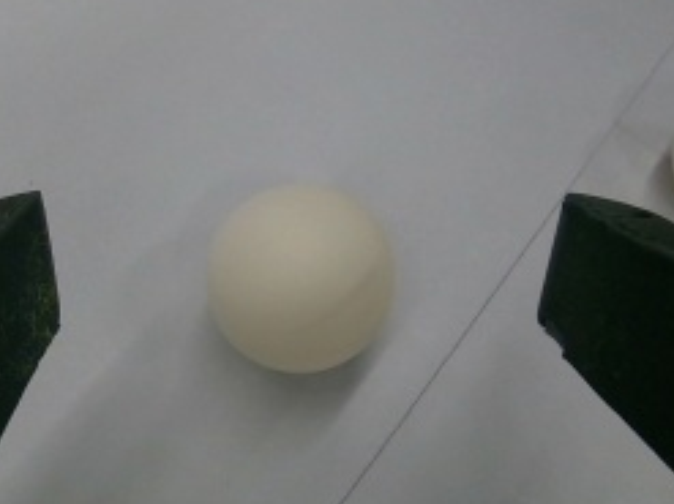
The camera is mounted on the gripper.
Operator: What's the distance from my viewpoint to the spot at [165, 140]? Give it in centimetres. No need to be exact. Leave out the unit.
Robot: 16
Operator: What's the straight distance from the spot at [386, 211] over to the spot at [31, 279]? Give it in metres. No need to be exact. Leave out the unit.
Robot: 0.10
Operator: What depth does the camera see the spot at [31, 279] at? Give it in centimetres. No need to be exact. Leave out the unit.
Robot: 9
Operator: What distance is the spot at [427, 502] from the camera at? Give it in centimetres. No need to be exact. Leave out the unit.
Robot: 13
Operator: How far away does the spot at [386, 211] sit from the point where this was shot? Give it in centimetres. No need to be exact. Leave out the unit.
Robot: 16
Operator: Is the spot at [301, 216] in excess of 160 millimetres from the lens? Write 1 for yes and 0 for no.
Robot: 0
